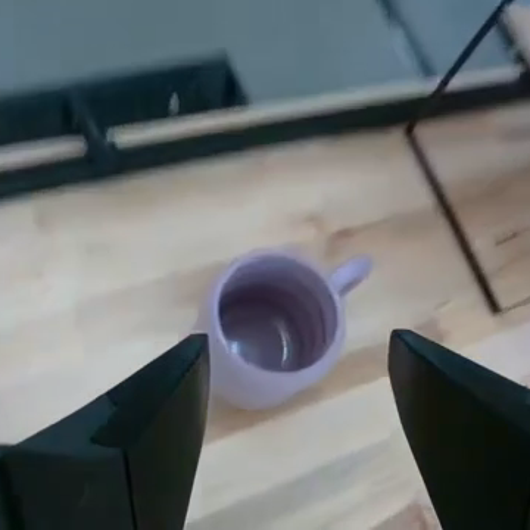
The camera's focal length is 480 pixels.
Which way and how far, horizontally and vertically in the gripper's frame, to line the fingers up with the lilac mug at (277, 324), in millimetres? 7 mm right, 109 mm down
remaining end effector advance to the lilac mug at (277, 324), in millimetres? 234 mm
